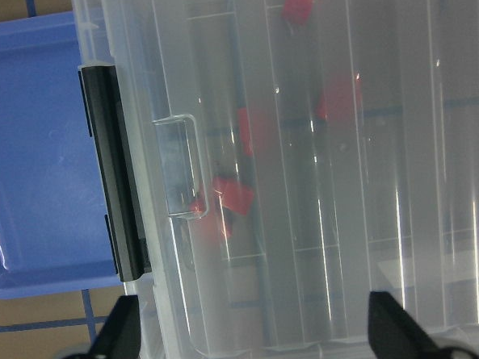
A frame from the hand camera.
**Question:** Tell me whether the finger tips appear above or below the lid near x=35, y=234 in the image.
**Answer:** below

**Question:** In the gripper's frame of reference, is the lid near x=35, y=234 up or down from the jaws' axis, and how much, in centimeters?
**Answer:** 6.5 down

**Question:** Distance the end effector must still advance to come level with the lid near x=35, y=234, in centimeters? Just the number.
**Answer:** 31.2

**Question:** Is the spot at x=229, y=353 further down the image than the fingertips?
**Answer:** yes

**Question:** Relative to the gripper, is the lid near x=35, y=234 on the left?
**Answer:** yes

